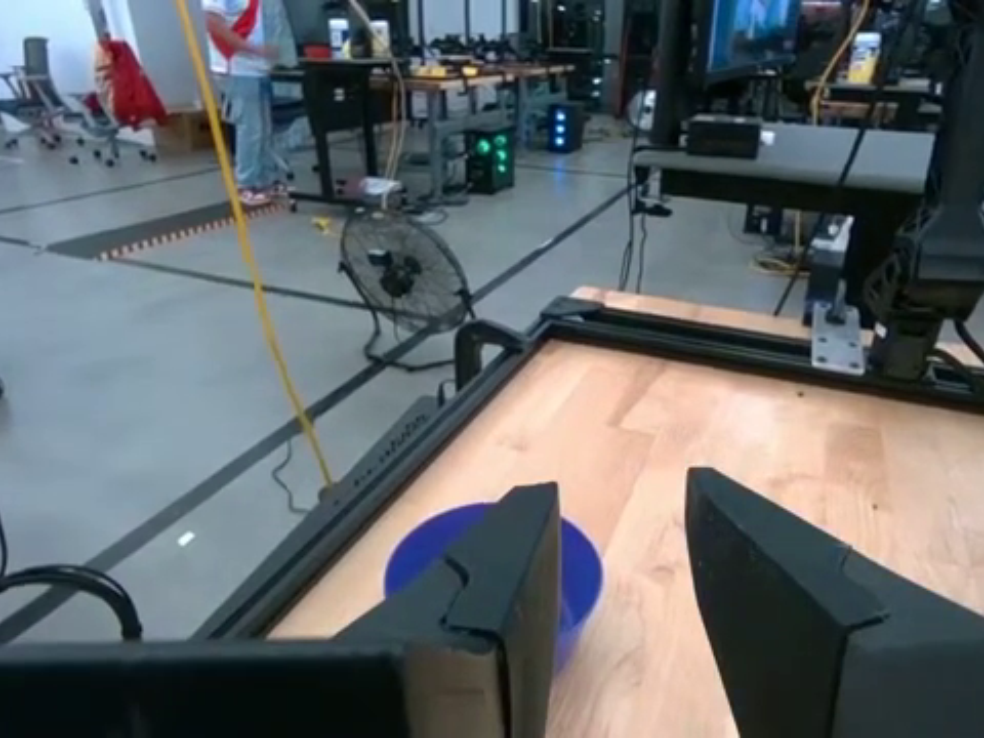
Along the gripper's pointing direction, would the blue bowl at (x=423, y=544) lie beyond a 10 cm advance? Answer in JSON.
Answer: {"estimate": true}
Estimate the sideways and vertical offset of the blue bowl from the gripper's line of sight. Measure in cm. Answer in JSON. Count right and up as positive.
Answer: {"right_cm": -9.1, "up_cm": -17.7}
